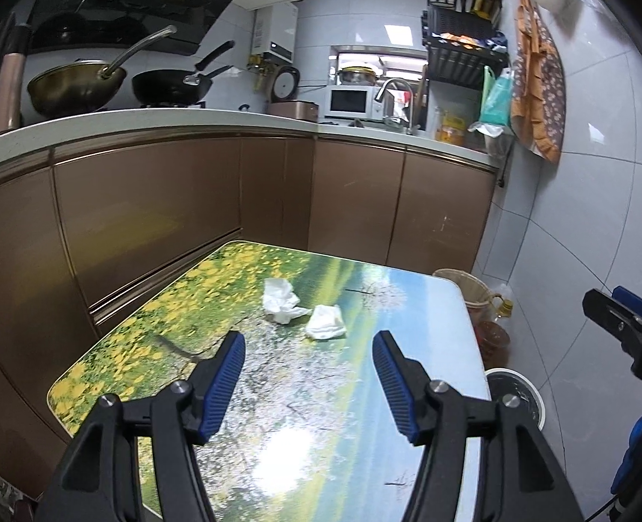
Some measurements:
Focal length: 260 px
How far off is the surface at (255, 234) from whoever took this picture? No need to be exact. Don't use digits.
ninety-five centimetres

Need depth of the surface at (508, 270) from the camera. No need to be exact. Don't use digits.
ninety-five centimetres

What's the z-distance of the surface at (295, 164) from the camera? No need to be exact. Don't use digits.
one hundred ten centimetres

